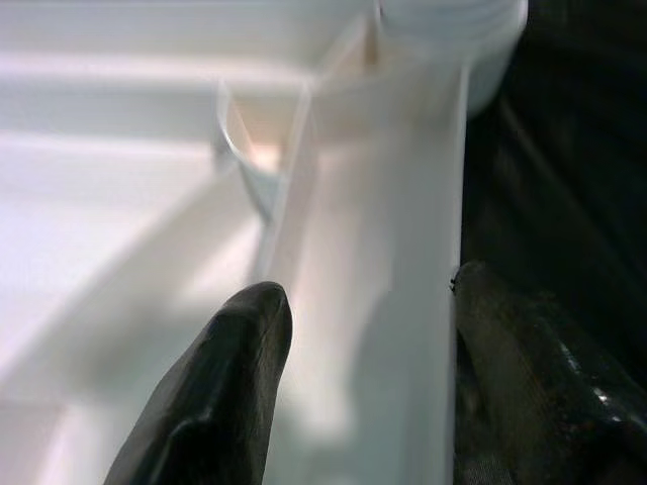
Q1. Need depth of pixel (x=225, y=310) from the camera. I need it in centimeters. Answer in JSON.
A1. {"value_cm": 7.9}

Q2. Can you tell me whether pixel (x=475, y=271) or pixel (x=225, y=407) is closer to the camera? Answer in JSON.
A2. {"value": "pixel (x=225, y=407)"}

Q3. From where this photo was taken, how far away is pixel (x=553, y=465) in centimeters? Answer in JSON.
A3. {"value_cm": 5.8}

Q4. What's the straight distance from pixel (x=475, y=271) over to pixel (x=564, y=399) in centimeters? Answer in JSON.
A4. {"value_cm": 2.9}

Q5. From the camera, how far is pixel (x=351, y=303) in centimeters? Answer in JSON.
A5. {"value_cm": 14.7}

